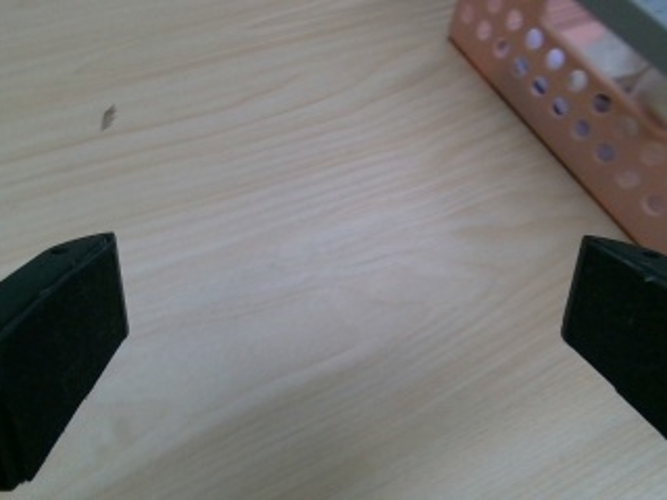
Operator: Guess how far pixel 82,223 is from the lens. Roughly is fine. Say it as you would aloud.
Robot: Nineteen centimetres.
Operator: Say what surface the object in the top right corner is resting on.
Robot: a light wooden surface
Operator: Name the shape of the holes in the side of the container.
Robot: round
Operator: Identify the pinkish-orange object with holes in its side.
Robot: a plastic basket
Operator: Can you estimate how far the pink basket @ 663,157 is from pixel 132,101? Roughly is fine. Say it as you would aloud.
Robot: Twenty-four centimetres.
